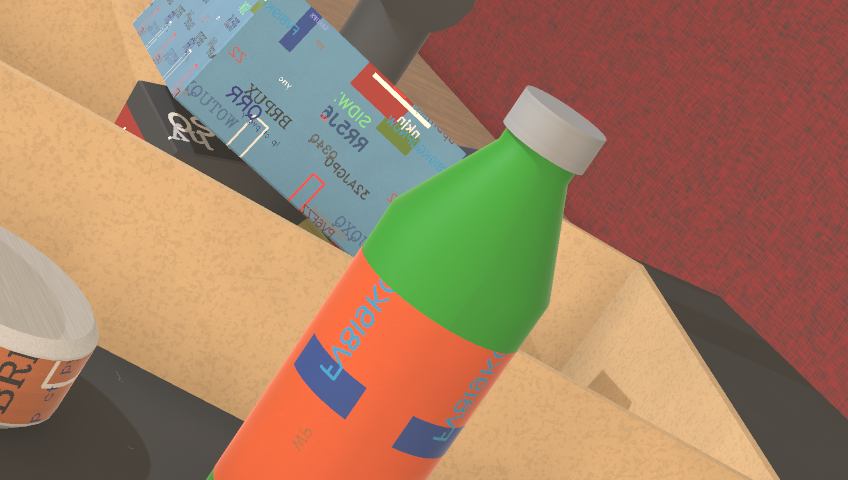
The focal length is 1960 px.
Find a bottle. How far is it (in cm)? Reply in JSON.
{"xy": [423, 313], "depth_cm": 59.8}
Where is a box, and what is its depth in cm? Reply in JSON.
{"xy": [297, 107], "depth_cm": 73.3}
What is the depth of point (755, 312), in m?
4.07
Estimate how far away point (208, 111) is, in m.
0.73
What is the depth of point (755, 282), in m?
4.10
